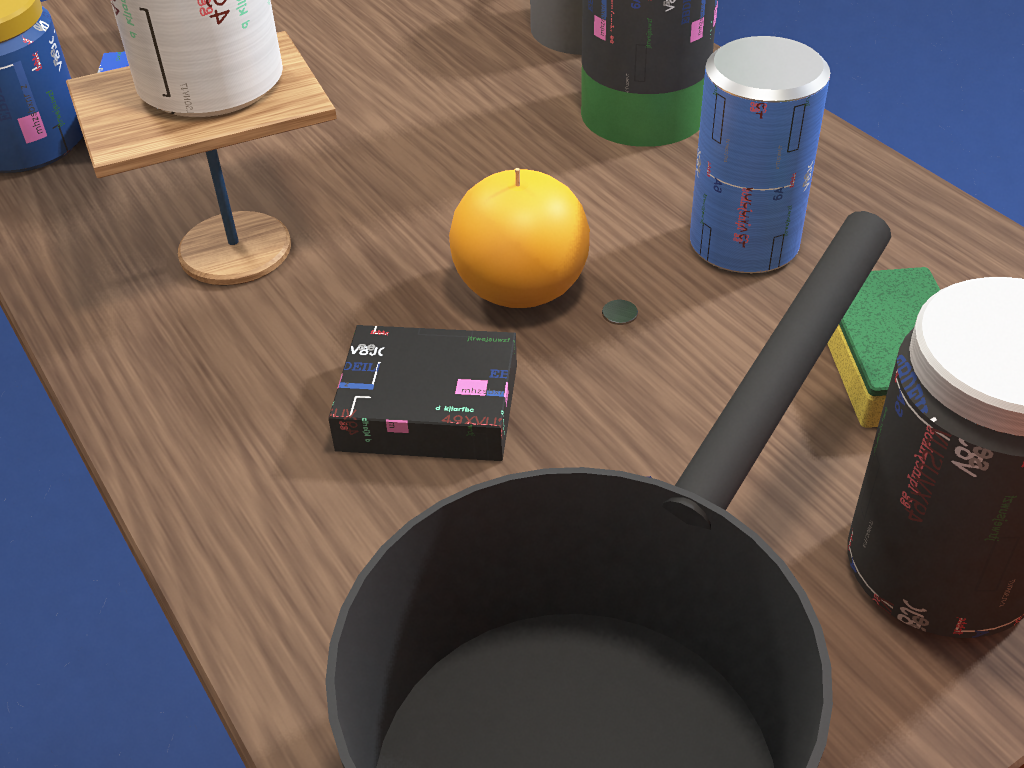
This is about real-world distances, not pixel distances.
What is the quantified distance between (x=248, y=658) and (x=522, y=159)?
0.404 meters

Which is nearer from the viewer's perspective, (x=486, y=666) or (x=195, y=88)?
(x=486, y=666)

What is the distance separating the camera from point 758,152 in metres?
0.625

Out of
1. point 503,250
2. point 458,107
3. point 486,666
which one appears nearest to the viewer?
point 486,666

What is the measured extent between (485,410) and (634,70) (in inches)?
11.50

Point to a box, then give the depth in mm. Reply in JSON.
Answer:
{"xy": [425, 393], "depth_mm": 587}

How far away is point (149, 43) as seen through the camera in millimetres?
590

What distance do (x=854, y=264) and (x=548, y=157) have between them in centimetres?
32.2

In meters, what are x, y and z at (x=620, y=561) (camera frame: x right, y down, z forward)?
(0.045, 0.074, 0.486)

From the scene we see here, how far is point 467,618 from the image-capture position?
496 mm

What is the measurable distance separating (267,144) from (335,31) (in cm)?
16.4

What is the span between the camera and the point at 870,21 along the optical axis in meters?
2.877

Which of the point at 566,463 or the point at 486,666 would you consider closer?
the point at 486,666

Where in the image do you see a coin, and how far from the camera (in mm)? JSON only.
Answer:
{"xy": [619, 312], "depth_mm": 664}

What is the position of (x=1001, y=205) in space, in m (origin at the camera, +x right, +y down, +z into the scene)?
(0.974, -0.355, 2.315)

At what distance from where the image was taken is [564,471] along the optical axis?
1.491 ft

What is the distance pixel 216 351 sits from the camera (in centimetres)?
65.3

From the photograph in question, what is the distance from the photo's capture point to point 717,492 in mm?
446

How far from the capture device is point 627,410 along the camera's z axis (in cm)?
61.0
